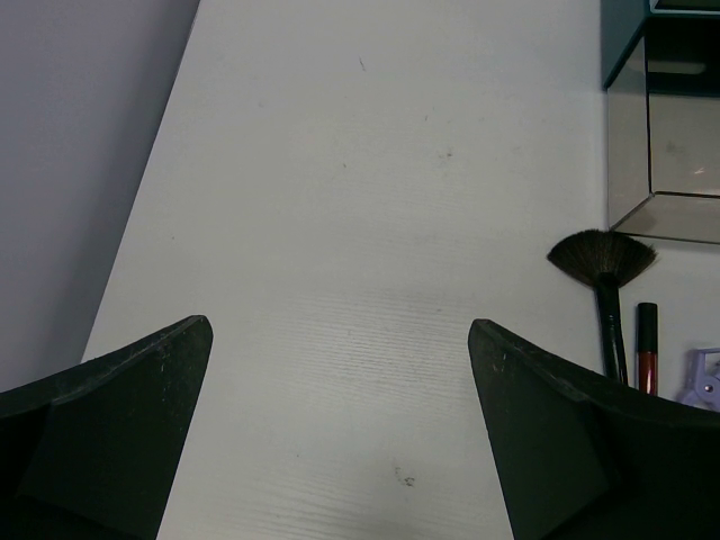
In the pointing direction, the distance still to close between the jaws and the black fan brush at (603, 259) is 6 in.
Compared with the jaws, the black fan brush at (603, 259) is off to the right.
